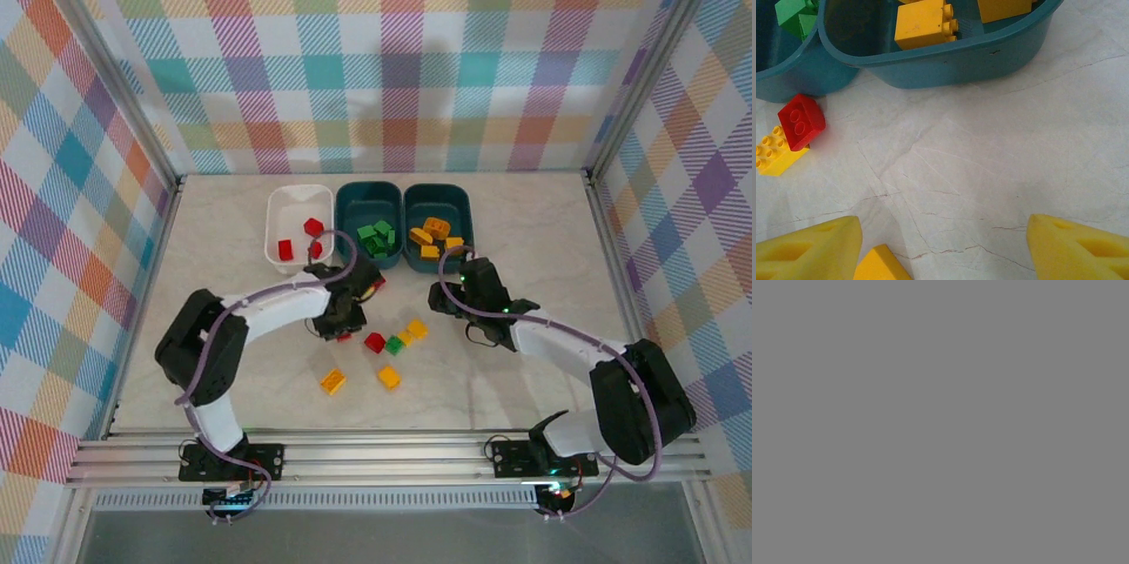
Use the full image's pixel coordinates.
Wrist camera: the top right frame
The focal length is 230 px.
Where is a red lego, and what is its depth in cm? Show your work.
Position in the image: (801, 120)
Edge pixels: (784, 131), (820, 108)
Size in the image = sqrt((820 - 784)^2 + (131 - 108)^2) = 43 px
True size ≈ 3.9 cm
Depth = focal length * true size / size in the image = 230 * 3.9 / 43 = 20.9 cm
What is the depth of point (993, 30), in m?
0.19
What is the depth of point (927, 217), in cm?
17.2
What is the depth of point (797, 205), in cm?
21.9
